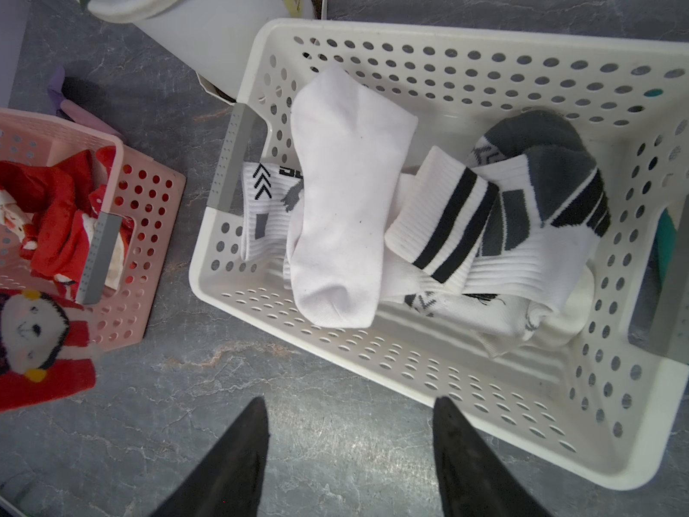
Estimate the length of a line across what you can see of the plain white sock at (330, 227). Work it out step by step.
Physical span ≈ 16.0 cm
Edge pixels: (310, 320), (361, 85)
Span in pixels = √((361 - 310)² + (320 - 85)²) = 240 px
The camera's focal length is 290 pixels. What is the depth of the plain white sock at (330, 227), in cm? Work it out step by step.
Distance = focal length × physical span / span in pixels = 290 × 16.0 / 240 = 19.3 cm
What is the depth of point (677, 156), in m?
0.162
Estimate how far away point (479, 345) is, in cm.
23.1
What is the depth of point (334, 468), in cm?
26.1
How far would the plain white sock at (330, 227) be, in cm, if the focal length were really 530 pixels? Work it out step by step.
Distance = focal length × physical span / span in pixels = 530 × 16.0 / 240 = 35.3 cm
